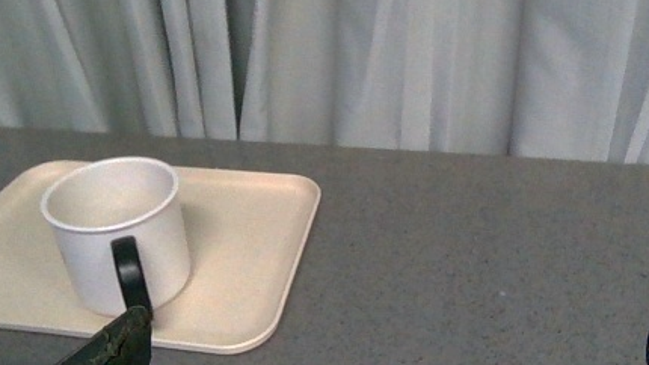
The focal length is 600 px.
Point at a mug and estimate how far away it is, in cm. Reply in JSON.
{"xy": [119, 201], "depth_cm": 47.2}
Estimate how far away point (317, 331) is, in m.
0.433
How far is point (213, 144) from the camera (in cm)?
68.2
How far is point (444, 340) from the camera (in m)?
0.425
